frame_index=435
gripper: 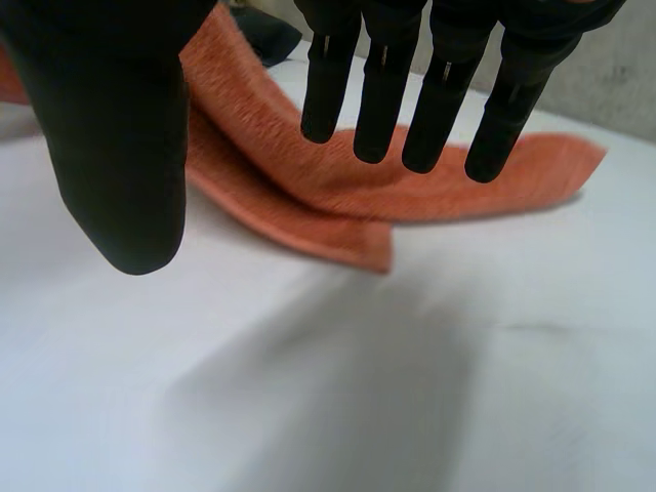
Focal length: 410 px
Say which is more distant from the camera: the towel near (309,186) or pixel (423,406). I'd go with the towel near (309,186).
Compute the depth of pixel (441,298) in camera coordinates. I'd estimate 222 mm.
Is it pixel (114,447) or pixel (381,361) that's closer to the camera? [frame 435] Pixel (114,447) sits closer.
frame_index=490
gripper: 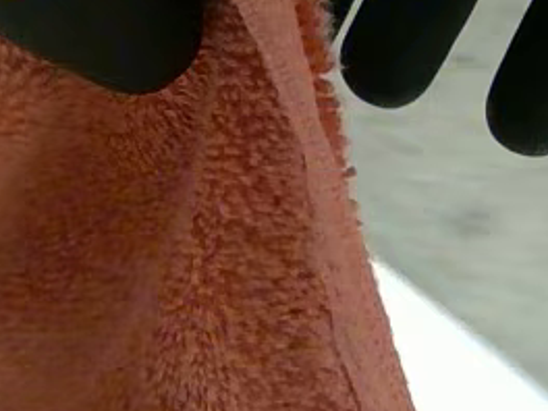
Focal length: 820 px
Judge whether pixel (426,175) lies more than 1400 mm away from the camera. no
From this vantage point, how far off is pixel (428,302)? It's roughly 646 mm from the lens.
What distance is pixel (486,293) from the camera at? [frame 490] Looks like 630 mm.
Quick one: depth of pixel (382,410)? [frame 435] Close to 167 mm.
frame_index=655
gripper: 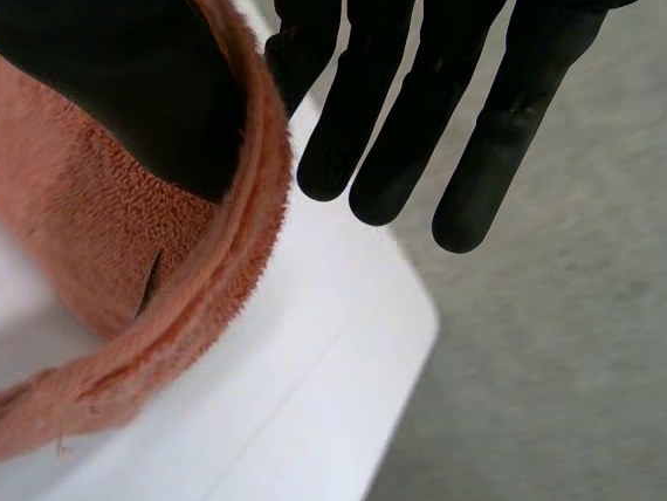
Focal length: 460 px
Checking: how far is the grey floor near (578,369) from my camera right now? Maybe 711 mm.
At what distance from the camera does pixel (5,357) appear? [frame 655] Maybe 263 mm.
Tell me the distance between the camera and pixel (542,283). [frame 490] 611 mm from the camera.
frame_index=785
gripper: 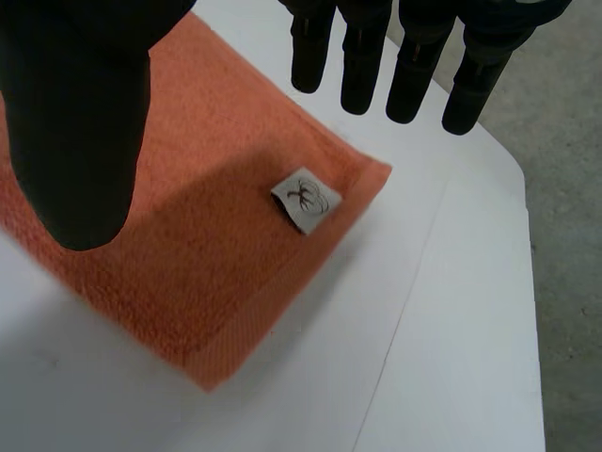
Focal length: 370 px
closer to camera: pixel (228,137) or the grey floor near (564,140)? Pixel (228,137) is in front.
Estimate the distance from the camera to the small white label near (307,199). Somewhere near 247 mm.
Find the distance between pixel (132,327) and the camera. Roughly 148 mm.
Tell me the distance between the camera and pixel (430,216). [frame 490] 638 mm.
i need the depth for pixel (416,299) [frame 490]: It's 638 mm away.
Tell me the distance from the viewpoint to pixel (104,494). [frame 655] The camera is 276 mm from pixel (104,494).
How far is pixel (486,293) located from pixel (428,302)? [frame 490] Just about 45 mm.
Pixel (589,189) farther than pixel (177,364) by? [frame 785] 451 mm.
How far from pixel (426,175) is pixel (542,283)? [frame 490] Somewhere around 117 mm.
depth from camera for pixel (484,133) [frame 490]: 609 mm from the camera.
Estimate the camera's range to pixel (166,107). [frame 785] It's about 227 mm away.
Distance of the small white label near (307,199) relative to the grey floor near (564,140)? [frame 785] Just about 547 mm.
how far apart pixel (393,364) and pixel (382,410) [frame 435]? My estimate is 25 mm.
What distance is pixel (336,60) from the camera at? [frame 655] Approximately 698 mm.
